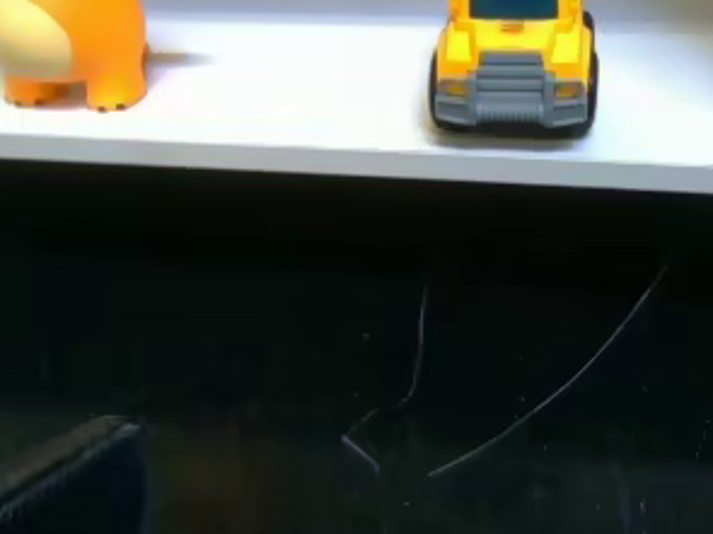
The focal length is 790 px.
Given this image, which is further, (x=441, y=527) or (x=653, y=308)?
(x=653, y=308)

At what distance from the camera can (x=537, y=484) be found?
27.5cm

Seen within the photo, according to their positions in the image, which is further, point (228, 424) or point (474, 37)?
point (228, 424)

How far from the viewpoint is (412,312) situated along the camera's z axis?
361 mm

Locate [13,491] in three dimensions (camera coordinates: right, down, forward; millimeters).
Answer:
(-34, 23, 85)

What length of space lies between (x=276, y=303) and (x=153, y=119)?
0.099 meters

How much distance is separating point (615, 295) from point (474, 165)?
0.109m

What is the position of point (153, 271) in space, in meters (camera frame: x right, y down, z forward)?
(-0.099, 0.002, 0.412)

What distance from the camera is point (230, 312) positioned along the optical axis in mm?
376

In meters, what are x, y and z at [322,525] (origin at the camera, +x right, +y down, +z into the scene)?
(-0.010, 0.088, 0.274)

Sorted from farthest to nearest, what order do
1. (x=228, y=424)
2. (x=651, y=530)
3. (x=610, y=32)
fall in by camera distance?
(x=610, y=32), (x=228, y=424), (x=651, y=530)

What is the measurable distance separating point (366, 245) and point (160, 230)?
11.4 centimetres

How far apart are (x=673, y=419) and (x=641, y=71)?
15.7 centimetres

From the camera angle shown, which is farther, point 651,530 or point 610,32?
point 610,32

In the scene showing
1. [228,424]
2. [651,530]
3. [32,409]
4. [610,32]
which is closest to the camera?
[651,530]

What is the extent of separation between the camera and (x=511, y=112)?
276mm

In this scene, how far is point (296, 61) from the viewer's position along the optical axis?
0.384m

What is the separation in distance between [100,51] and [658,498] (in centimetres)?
28.3

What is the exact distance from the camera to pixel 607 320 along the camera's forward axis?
1.121 ft

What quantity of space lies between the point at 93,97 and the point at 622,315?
251 millimetres

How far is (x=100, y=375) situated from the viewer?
0.352 meters

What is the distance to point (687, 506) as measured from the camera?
0.847 feet

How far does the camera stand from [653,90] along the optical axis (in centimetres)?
32.4
